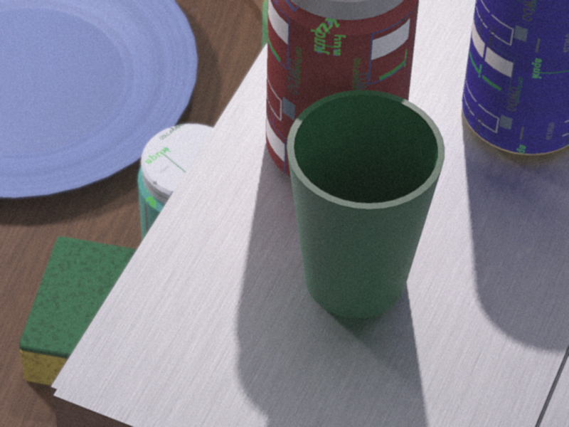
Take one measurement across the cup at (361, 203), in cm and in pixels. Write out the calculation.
True size ≈ 6.4 cm
Edge pixels: (291, 181), (424, 223)
Size in the image = √((424 − 291)² + (223 − 181)²) = 139 px
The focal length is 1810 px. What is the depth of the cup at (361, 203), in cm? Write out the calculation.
Depth = focal length × true size / size in the image = 1810 × 6.4 / 139 = 83.3 cm
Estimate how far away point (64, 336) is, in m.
1.16
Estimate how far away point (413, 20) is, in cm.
83.9
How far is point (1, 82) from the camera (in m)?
1.35
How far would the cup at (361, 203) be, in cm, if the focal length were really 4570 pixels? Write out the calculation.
Depth = focal length × true size / size in the image = 4570 × 6.4 / 139 = 210.4 cm
